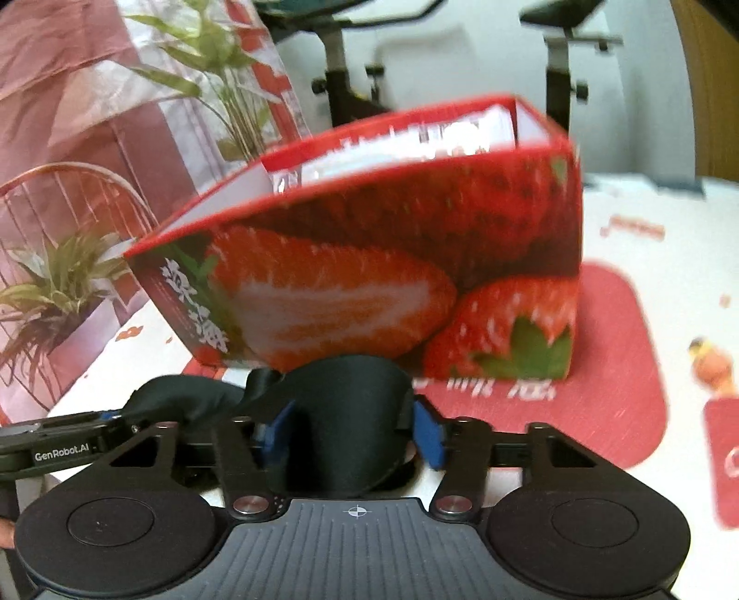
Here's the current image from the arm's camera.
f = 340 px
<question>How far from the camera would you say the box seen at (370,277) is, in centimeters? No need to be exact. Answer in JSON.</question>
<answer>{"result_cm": 17}</answer>
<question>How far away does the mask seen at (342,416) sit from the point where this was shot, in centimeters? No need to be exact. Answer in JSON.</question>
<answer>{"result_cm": 14}</answer>
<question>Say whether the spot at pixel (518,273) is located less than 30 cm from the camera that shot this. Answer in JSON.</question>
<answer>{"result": true}</answer>
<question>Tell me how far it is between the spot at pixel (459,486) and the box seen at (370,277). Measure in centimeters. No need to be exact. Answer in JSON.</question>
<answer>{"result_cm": 12}</answer>
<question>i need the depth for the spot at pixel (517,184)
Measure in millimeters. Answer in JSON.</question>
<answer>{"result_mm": 110}</answer>
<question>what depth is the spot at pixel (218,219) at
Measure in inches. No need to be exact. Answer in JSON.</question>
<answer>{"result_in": 7}</answer>
